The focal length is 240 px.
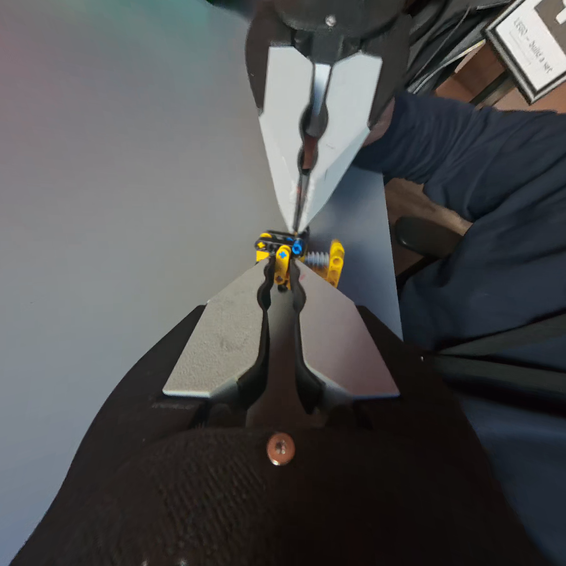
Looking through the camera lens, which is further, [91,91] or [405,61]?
[91,91]

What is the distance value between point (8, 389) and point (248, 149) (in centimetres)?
22.3

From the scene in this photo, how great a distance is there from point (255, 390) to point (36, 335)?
0.368 ft

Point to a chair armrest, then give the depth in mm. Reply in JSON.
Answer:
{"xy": [422, 235], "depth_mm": 464}

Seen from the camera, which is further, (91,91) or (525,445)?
(525,445)

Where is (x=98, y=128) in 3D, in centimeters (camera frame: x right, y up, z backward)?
(-12.5, 10.4, -16.1)

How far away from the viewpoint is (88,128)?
158mm

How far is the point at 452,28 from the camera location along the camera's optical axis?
2.370 ft

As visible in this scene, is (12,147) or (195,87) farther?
(195,87)

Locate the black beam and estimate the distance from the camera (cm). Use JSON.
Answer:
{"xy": [275, 242], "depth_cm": 14.9}

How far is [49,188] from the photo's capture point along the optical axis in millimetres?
135

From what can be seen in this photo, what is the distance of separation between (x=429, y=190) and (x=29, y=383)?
0.458m

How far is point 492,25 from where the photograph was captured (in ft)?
2.072

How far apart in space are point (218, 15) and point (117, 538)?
435 mm

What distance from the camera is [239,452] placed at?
0.049m

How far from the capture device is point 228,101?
0.761ft

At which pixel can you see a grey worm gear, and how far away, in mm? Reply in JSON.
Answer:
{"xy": [318, 259], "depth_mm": 156}

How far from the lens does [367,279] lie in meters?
0.228

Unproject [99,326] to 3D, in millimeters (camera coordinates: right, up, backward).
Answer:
(-94, -22, -122)

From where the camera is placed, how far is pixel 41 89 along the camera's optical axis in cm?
15.3
